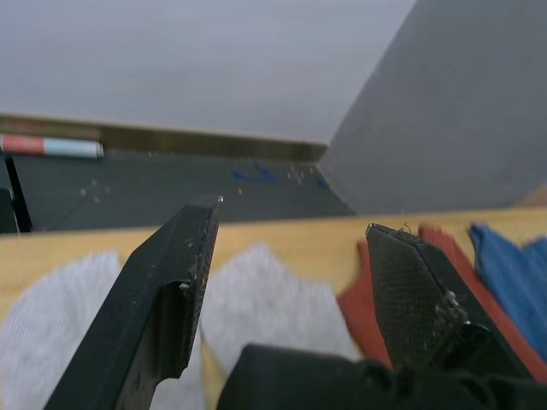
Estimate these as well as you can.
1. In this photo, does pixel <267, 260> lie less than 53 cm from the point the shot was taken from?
yep
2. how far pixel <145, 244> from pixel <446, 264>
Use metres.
0.066 m
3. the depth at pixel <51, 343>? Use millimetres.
193 mm
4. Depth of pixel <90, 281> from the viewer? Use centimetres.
22.6 cm
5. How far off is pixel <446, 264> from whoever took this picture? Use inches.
3.0 in
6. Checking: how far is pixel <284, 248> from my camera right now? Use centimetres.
29.9 cm
